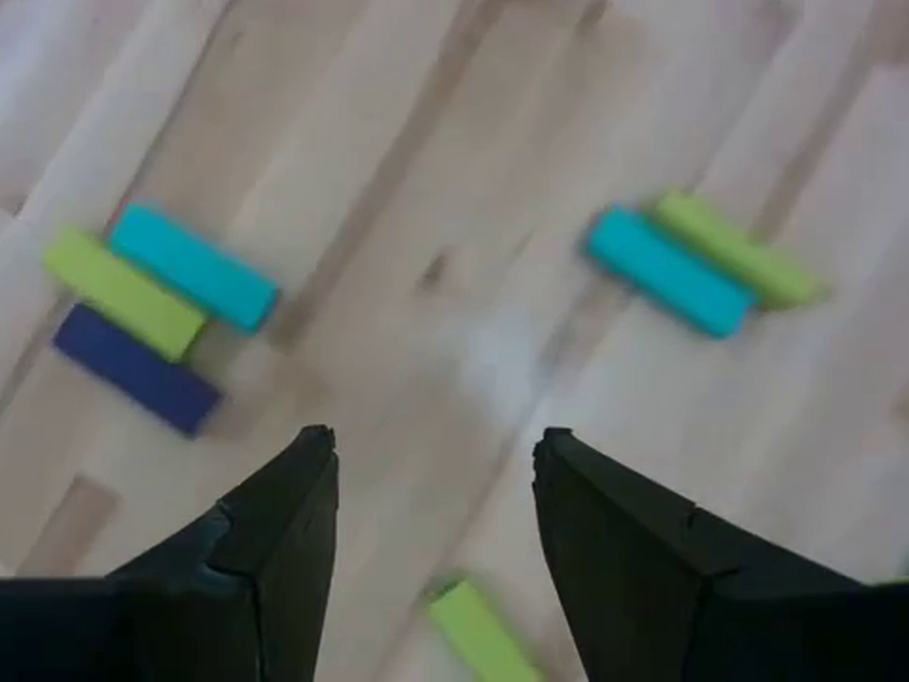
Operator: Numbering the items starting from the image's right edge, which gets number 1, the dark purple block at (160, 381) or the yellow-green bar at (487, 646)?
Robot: the yellow-green bar
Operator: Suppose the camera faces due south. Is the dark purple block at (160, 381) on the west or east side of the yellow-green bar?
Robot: east
